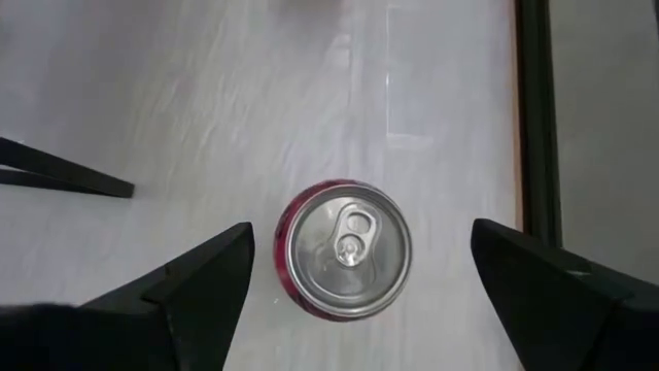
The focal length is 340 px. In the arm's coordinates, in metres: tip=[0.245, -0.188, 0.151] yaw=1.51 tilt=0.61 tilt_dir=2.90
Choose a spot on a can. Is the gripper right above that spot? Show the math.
Can: at (342, 233)
Going straight down, the gripper lands at: (341, 251)
Error right in the image ≈ 0.001 m
Error up in the image ≈ 0.008 m
Image right, in the arm's axes = (cos(yaw), sin(yaw)) = (cos(1.51), sin(1.51)) = (0.061, 0.998)
Image up, in the arm's axes = (-sin(yaw), cos(yaw)) = (-0.998, 0.061)
Move = error right × image right + error up × image up = 0.001 × (0.061, 0.998) + 0.008 × (-0.998, 0.061) = (-0.008, 0.001) m
Goal = tip + move = (0.245, -0.188) + (-0.008, 0.001) = (0.237, -0.187) m
Distance to move = √((-0.008)² + 0.001²) = 0.008 m
Lined up (within 0.02 m)? 0.008 < 0.02, so yes
